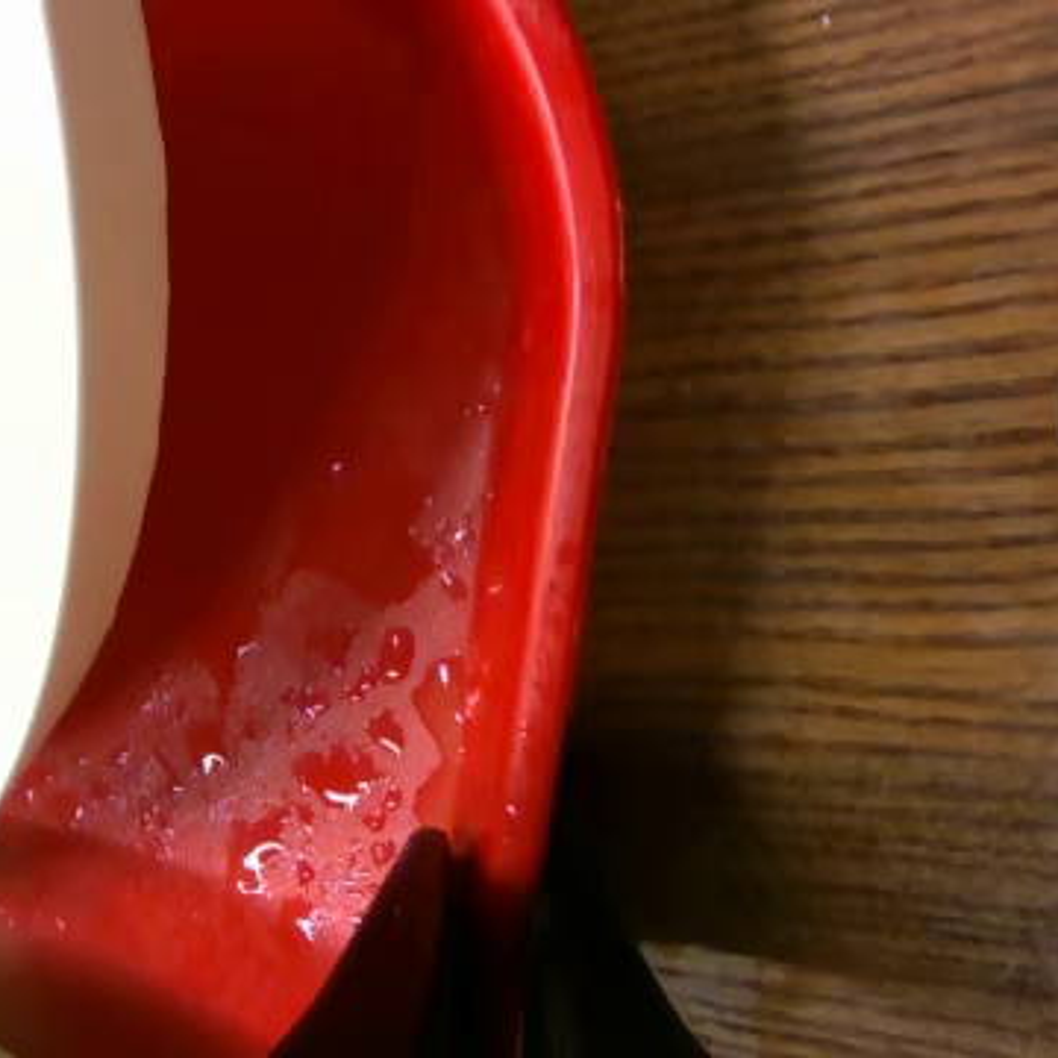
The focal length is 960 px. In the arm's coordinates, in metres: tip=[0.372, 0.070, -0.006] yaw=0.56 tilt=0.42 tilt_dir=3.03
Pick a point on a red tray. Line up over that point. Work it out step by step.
Red tray: at (321, 706)
Where the gripper would land: (492, 875)
Offset right in the picture ≈ -0.023 m
Offset up in the picture ≈ 0.013 m
Picture right, in the arm's axes = (cos(yaw), sin(yaw)) = (cos(0.56), sin(0.56)) = (0.847, 0.531)
Picture up, in the arm's axes = (-sin(yaw), cos(yaw)) = (-0.531, 0.847)
Move = offset right · picture right + offset up · picture up = -0.023 · (0.847, 0.531) + 0.013 · (-0.531, 0.847) = (-0.026, -0.001) m
Goal = tip + move = (0.372, 0.070) + (-0.026, -0.001) = (0.346, 0.069) m
Length of the move = √((-0.026)² + (-0.001)²) = 0.026 m
Lined up to begin with (within 0.02 m)? 0.026 ≥ 0.02, so no
